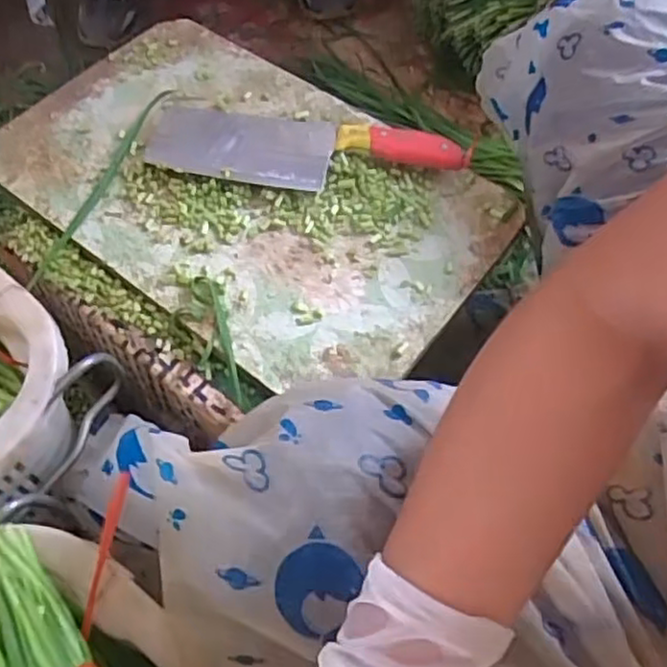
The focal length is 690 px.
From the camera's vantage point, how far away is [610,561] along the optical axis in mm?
391

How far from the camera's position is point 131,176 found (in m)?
0.628

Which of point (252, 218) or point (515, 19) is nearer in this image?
point (252, 218)

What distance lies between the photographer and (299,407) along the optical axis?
376mm

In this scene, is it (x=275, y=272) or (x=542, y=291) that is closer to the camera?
(x=542, y=291)

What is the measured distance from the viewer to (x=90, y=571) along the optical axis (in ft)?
1.361

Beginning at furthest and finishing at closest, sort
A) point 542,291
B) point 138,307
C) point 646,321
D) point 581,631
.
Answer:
point 138,307 > point 581,631 > point 542,291 > point 646,321

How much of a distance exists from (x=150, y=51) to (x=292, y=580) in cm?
60.1

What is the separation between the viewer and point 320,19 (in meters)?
1.216

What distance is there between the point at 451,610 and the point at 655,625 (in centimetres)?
14.8

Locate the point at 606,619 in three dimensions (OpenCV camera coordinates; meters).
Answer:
(0.133, 0.139, 0.366)

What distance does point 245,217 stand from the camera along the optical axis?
0.612 m

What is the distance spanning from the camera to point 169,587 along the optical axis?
38.2 cm

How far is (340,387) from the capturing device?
39.5 centimetres

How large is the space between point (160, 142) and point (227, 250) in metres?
0.138

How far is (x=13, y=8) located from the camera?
1125 mm

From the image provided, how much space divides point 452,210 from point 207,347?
0.260 m

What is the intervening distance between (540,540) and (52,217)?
1.610ft

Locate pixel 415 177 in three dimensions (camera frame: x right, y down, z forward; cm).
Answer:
(7.6, -15.0, 64.8)

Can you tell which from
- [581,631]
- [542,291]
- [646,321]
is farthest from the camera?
[581,631]

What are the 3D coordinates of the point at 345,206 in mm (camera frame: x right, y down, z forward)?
(11, -118, 625)

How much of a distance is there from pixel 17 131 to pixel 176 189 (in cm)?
18.7

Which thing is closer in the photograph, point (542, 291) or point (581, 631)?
point (542, 291)
